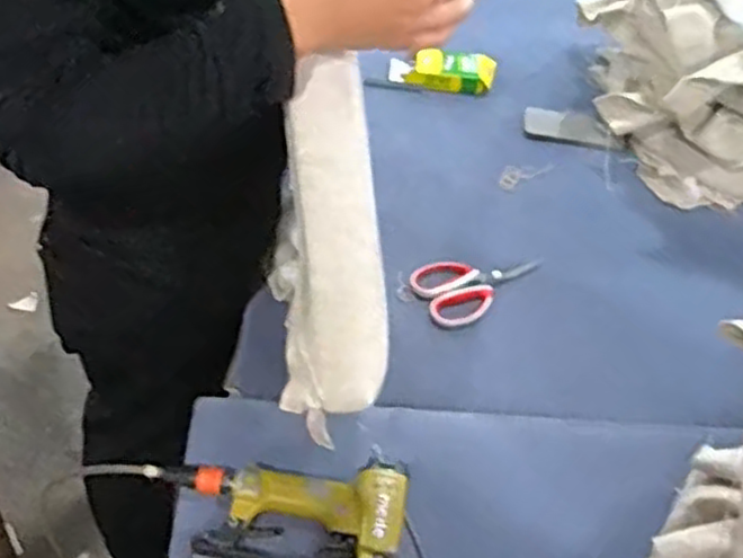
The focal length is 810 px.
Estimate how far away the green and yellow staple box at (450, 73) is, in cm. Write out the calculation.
Opposite edges: (410, 68), (495, 76)
True size ≈ 15.1 cm
Size in the image = √((495 − 410)² + (76 − 68)²) = 85 px
Depth = focal length × true size / size in the image = 810 × 15.1 / 85 = 143.9 cm
